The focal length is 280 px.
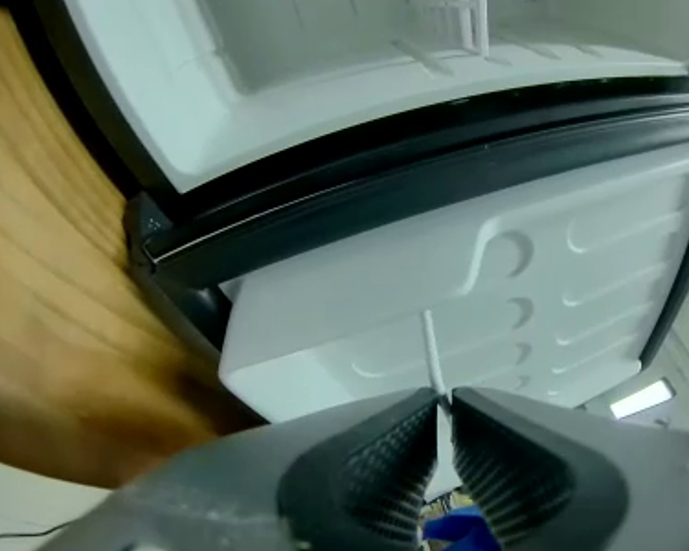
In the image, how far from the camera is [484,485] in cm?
8.0

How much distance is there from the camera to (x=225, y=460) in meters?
0.065

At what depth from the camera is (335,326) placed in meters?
0.118

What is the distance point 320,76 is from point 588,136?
0.670 ft

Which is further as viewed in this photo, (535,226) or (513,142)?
(535,226)

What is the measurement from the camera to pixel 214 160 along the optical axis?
16.1cm

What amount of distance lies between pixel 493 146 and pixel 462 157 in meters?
0.019

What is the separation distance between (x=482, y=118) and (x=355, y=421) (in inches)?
5.90

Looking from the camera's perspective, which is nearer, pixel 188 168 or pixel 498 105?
pixel 498 105

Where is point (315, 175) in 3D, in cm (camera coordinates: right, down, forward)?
(-1.5, -4.7, 13.1)

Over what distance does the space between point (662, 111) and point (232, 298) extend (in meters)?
0.306

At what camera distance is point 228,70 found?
23.1 cm

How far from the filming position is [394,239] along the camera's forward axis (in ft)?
0.449

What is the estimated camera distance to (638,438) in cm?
3.8

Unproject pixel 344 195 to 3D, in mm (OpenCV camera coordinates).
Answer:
(-1, -38, 131)

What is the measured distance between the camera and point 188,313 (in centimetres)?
17.0

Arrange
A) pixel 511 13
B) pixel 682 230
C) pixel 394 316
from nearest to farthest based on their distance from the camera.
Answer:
pixel 394 316
pixel 682 230
pixel 511 13

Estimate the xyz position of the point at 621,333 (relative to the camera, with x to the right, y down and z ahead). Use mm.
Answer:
(338, 87, 233)

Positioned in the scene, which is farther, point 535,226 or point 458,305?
point 458,305

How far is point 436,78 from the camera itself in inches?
5.64

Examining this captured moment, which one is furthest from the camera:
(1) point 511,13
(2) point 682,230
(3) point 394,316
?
(1) point 511,13

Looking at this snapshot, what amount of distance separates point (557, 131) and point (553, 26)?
0.267 metres

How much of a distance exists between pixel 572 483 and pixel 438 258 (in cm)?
9.8
